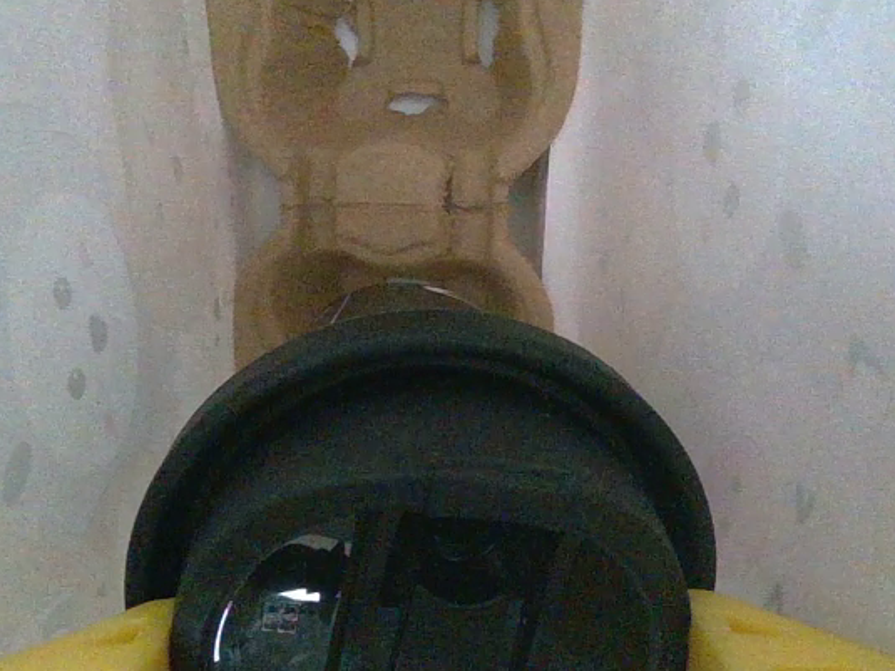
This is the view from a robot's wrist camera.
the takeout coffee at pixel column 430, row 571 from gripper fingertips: 0.022 m
